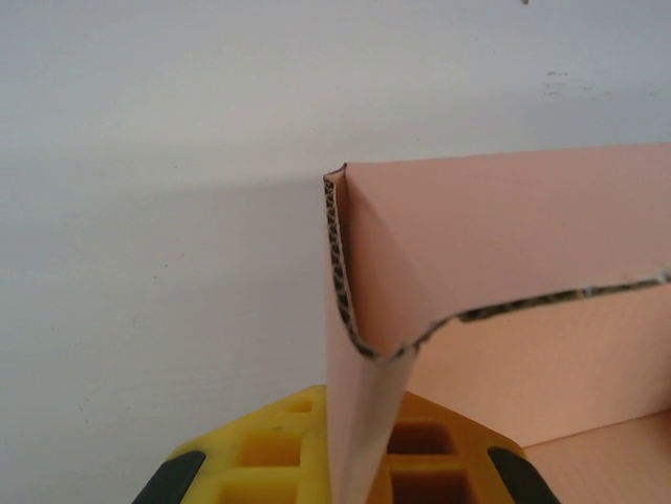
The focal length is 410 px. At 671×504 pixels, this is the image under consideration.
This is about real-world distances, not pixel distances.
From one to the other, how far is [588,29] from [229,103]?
36.8cm

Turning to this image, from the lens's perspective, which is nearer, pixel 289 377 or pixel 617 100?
pixel 289 377

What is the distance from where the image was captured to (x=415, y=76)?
33.6 centimetres

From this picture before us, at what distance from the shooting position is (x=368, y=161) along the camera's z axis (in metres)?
0.28

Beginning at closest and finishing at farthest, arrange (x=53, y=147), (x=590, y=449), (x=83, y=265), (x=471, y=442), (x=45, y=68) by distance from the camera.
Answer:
(x=471, y=442), (x=590, y=449), (x=83, y=265), (x=53, y=147), (x=45, y=68)

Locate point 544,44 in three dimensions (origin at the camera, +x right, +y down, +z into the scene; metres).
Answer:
(0.201, -0.195, 0.384)

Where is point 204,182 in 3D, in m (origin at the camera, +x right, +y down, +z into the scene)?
(-0.079, -0.044, 0.257)

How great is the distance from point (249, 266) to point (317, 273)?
3.8 centimetres

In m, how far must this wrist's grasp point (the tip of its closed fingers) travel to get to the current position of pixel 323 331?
0.12

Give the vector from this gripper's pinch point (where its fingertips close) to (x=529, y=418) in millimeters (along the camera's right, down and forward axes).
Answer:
(78, 33, 72)

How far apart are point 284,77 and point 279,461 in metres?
0.30

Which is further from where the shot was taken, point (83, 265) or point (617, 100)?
point (617, 100)

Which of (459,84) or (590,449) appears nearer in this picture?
(590,449)

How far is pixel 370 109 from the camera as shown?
0.31m

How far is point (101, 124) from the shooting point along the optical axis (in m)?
0.27

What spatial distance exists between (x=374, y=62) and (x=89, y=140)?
0.729 ft

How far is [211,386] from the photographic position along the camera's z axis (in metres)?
0.20

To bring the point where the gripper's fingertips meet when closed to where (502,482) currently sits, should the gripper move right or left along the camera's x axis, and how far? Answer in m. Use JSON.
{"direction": "right", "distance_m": 0.021}

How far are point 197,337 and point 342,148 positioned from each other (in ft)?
0.52

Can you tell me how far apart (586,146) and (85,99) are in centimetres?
36.9

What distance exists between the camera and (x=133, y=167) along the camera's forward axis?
0.839ft

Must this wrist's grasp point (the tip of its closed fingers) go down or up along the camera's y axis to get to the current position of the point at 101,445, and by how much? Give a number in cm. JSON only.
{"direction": "down", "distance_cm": 4.9}

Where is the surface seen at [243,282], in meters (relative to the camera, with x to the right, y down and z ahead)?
(-0.048, 0.017, 0.224)

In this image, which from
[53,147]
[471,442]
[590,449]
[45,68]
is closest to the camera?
[471,442]

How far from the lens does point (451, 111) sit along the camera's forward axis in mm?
319

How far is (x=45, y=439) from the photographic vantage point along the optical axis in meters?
0.17

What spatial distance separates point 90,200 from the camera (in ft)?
0.79
